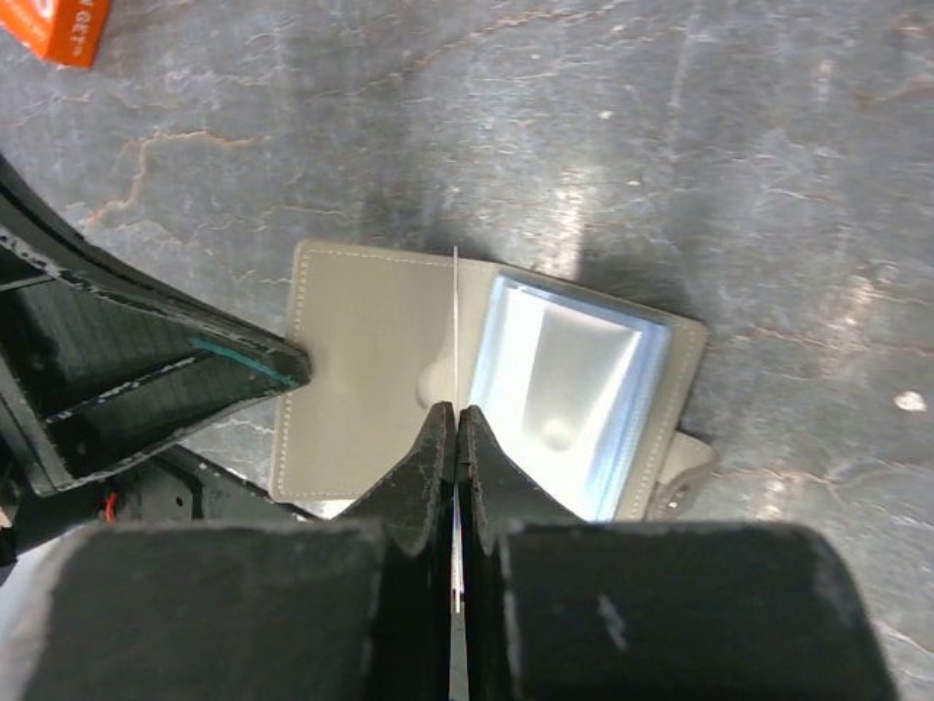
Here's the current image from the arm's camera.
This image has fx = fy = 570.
What is the separation between the fingertips and the open card holder at pixel <365, 365> (cm)? Answer in JSON.
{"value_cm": 7.9}
